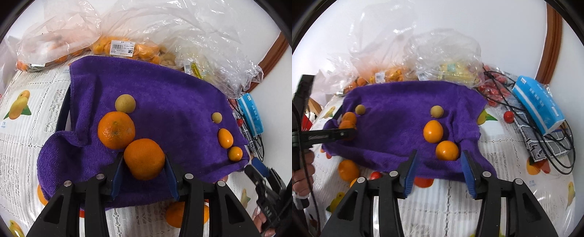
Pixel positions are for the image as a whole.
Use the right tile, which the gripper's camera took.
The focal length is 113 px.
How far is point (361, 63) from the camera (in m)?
0.225
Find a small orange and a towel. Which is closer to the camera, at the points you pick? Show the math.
Small orange: at (447, 150), depth ≈ 14.7 cm
Towel: at (394, 102), depth ≈ 26.5 cm
Depths: 14.7 < 26.5
Answer: small orange
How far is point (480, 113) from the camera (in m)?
0.233
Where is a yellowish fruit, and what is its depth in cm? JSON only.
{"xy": [436, 111], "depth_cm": 21.3}
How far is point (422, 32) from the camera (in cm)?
29.9
